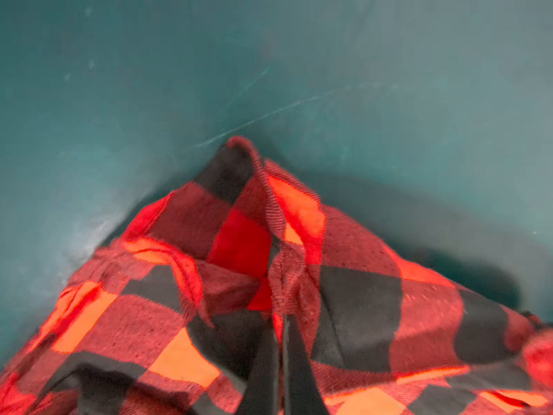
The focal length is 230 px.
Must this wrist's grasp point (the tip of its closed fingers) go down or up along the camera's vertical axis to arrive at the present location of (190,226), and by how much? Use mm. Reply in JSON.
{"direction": "up", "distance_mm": 41}

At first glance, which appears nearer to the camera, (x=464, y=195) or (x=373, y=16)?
(x=373, y=16)

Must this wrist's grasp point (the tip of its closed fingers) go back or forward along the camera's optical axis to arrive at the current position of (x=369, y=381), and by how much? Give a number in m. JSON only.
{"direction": "forward", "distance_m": 0.021}

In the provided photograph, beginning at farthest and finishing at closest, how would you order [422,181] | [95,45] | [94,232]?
[422,181] > [94,232] > [95,45]

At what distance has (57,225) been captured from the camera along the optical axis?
0.112 m

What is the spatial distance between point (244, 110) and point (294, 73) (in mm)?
30

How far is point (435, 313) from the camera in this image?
12.2cm

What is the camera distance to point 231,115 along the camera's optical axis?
112mm

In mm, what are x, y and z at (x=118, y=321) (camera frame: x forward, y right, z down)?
(107, -72, 48)

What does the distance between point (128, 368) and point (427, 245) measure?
187 millimetres

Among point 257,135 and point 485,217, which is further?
point 485,217

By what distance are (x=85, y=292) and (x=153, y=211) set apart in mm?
47

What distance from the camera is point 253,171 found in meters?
0.107

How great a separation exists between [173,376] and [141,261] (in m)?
0.053

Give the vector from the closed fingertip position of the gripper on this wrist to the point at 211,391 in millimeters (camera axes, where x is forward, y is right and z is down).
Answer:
(19, -32, 34)

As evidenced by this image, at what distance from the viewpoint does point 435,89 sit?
0.129 metres

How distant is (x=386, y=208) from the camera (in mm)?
146

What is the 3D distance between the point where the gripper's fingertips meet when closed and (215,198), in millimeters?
61

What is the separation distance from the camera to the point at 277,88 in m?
0.112

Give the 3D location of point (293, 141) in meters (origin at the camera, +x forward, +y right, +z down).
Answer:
(0.121, 0.009, -0.033)

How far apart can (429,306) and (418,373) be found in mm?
33

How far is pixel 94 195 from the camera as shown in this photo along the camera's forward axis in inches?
4.37

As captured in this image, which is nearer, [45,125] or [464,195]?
[45,125]

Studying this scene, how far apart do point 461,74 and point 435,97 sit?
0.062 ft

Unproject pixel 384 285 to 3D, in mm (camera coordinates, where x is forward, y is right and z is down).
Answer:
(116, 54, 36)

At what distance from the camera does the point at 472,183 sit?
15.4 centimetres

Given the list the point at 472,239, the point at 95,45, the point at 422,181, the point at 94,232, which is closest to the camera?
the point at 95,45
